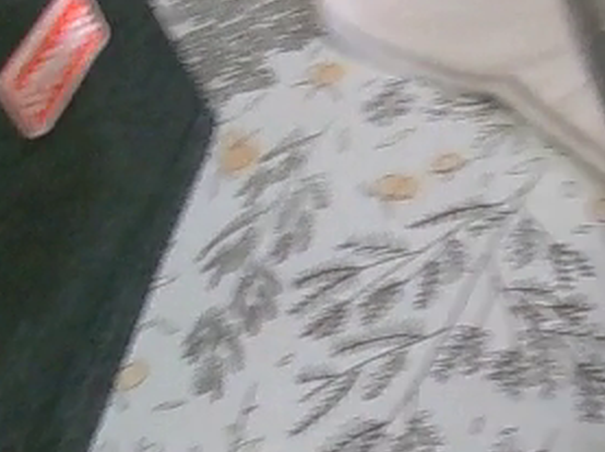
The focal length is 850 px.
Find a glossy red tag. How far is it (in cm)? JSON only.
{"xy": [49, 57], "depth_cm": 22.7}
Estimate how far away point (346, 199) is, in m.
0.28
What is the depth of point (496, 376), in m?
0.23
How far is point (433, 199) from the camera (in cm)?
26.7
